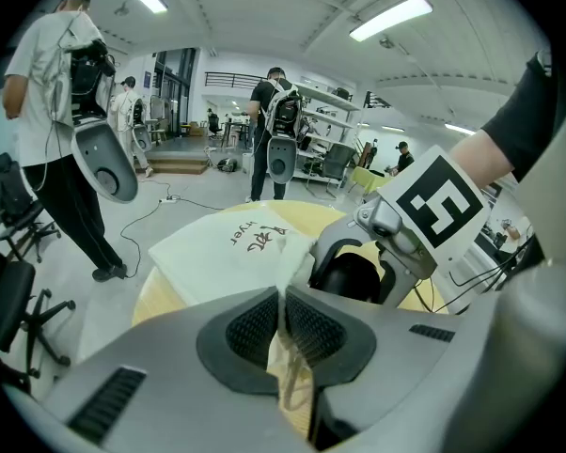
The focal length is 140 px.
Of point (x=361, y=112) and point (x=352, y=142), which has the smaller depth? point (x=361, y=112)
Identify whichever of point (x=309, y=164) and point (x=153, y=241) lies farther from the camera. point (x=309, y=164)
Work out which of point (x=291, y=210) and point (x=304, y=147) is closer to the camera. point (x=291, y=210)
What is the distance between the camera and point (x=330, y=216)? 43 centimeters
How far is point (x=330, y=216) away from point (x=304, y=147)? 324 centimeters
